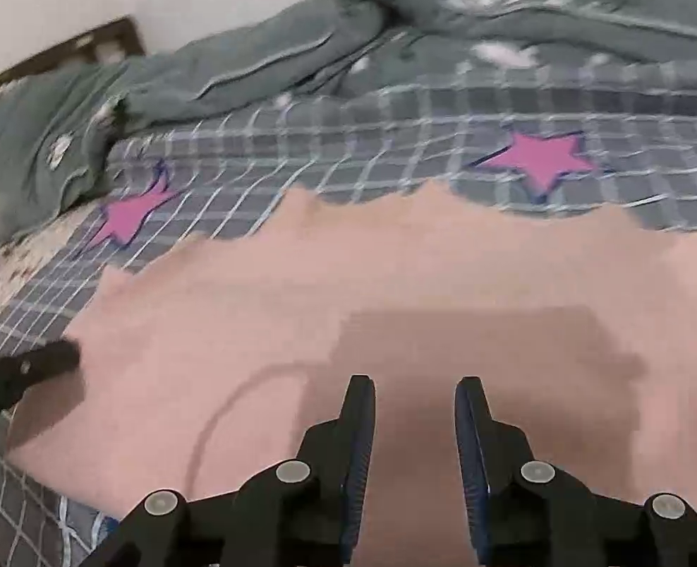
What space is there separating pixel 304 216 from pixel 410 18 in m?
0.30

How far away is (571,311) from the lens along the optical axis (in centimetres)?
19.6

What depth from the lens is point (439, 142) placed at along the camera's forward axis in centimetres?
40.1

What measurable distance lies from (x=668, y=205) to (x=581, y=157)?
0.10m

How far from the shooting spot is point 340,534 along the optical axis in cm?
6.8

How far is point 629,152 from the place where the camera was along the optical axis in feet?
1.01

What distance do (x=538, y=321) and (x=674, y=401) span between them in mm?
78

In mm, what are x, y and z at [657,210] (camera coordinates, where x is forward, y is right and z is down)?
(244, 213, -51)

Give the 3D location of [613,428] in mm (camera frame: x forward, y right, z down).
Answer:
(140, 102, 58)

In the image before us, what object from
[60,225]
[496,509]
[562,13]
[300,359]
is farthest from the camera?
[60,225]

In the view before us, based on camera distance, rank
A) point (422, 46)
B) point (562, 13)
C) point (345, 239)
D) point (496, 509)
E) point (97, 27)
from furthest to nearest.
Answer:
point (97, 27) → point (422, 46) → point (562, 13) → point (345, 239) → point (496, 509)

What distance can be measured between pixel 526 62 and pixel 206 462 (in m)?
0.44

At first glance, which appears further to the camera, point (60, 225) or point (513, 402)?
point (60, 225)

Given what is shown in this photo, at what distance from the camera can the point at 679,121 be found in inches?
12.42

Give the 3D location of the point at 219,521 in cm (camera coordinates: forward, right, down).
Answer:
(7.0, -2.6, 4.4)

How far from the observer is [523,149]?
353 mm

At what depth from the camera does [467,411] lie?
0.10 m

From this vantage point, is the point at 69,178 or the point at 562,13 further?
the point at 69,178

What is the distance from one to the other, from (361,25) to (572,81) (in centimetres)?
26.0

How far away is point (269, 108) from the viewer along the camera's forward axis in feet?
1.64

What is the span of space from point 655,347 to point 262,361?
0.635 feet

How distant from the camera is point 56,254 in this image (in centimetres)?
50.3
